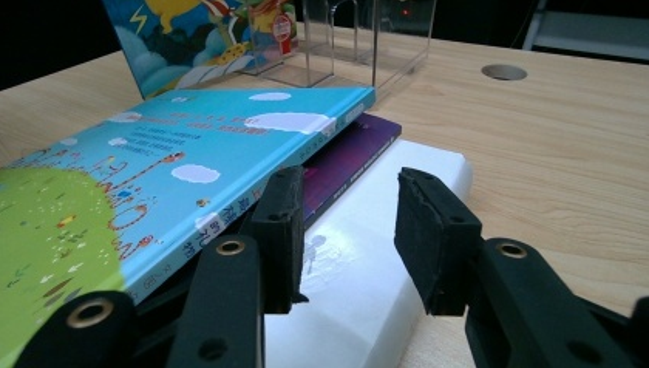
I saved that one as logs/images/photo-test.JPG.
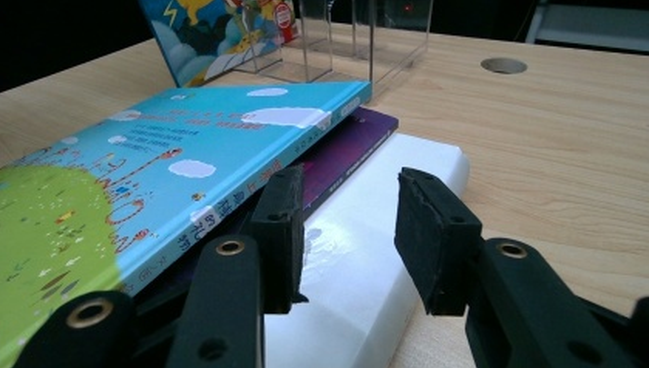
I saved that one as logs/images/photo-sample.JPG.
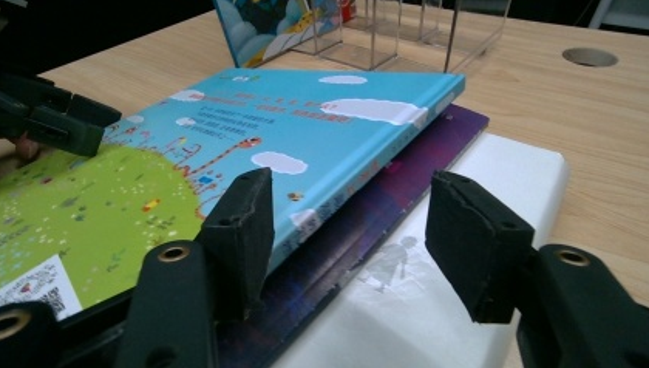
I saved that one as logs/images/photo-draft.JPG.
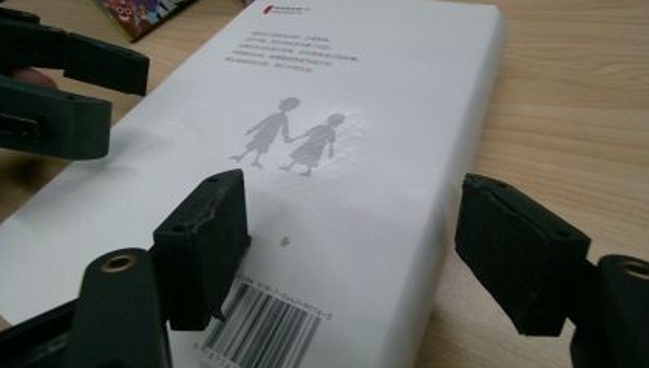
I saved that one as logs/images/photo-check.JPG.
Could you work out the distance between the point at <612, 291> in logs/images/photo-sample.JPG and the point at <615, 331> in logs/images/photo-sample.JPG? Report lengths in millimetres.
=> Estimated: 148 mm.
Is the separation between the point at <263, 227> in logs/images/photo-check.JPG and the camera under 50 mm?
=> no
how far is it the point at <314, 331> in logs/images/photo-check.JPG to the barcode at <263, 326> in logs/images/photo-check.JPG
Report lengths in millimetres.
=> Around 13 mm.
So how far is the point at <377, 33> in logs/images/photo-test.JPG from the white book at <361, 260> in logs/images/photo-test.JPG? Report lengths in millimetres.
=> ~216 mm
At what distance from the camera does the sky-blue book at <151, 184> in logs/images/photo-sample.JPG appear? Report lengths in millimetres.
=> Roughly 173 mm from the viewpoint.
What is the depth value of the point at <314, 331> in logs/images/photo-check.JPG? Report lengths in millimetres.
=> 86 mm from the camera.
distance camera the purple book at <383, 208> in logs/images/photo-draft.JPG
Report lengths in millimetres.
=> About 158 mm from the camera.
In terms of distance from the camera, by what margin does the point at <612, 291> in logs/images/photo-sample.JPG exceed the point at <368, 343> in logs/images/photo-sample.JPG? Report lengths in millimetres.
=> 47 mm behind.
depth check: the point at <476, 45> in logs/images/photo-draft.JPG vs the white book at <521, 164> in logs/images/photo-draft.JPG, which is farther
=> The point at <476, 45> in logs/images/photo-draft.JPG sits farther back.
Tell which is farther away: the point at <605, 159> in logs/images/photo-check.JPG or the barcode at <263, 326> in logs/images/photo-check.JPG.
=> The point at <605, 159> in logs/images/photo-check.JPG, by depth.
